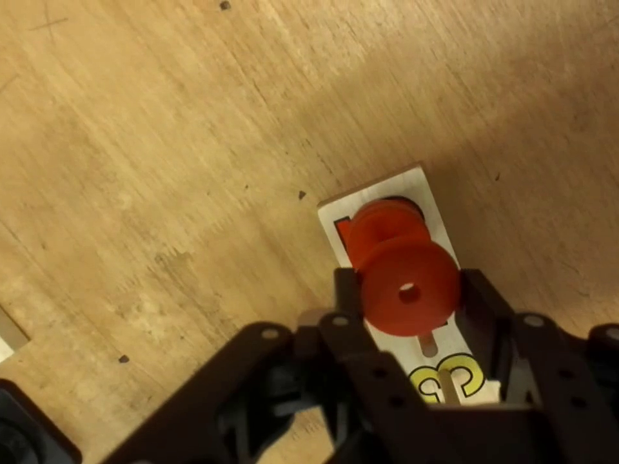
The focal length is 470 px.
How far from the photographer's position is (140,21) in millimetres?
221

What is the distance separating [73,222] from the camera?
0.254m

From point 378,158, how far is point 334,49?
0.176 feet

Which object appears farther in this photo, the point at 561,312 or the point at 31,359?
the point at 31,359

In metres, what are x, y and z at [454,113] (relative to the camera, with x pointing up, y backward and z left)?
(0.055, -0.218, -0.067)

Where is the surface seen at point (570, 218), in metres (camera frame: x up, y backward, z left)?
(0.006, -0.226, -0.127)

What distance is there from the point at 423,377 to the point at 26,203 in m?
0.231

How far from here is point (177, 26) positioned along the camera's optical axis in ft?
0.721

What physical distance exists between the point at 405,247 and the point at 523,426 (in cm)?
7.9

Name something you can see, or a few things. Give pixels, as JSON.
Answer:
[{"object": "red ring", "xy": [389, 316]}]

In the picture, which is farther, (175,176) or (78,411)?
(78,411)

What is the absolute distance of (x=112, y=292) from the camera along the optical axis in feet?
0.864

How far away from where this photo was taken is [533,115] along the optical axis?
0.214 meters

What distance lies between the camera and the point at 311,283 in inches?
9.83

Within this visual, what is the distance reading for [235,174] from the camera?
9.33 inches

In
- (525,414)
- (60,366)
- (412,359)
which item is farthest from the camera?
(60,366)

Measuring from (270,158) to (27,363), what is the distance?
19.2cm

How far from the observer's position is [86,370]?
28.0 centimetres
